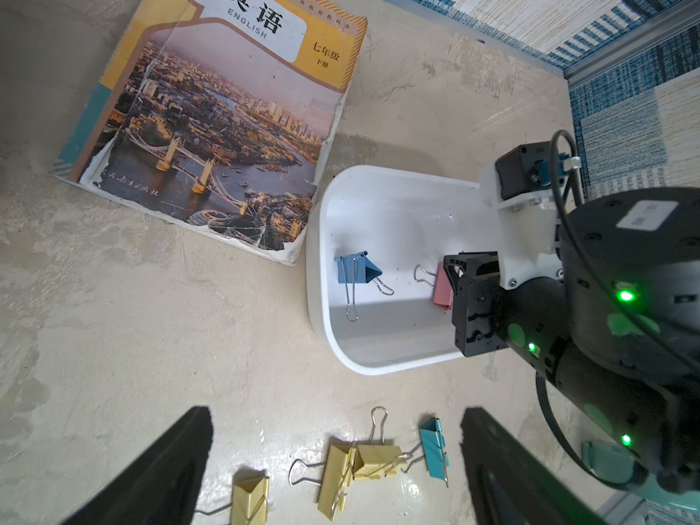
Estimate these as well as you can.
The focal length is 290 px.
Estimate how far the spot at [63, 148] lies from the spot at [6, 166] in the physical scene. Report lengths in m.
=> 0.032
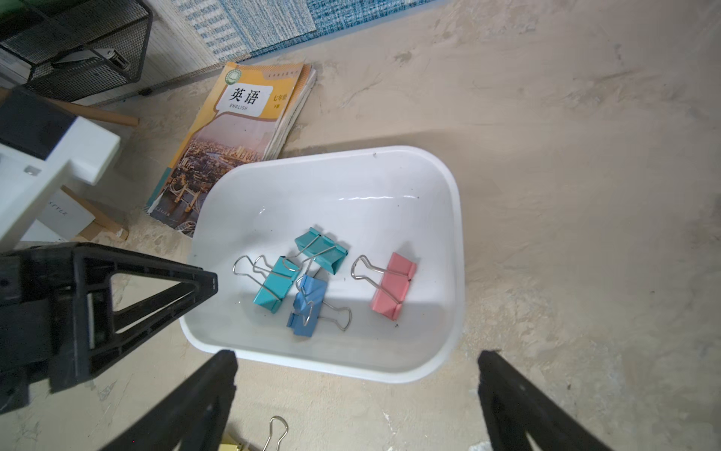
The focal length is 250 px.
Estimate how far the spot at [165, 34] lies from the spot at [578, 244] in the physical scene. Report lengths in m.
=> 0.642
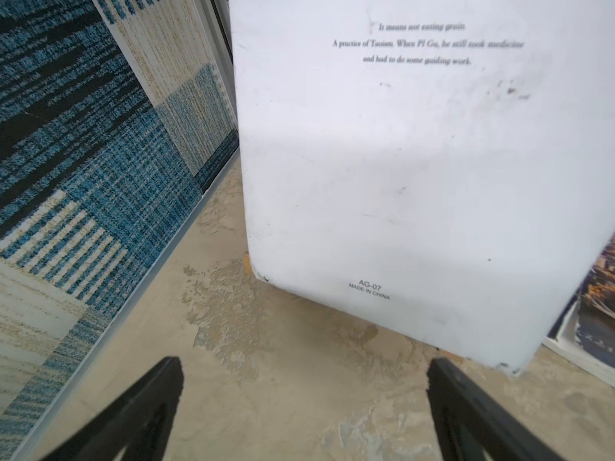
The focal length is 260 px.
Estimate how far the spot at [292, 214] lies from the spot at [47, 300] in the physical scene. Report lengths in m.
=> 0.287
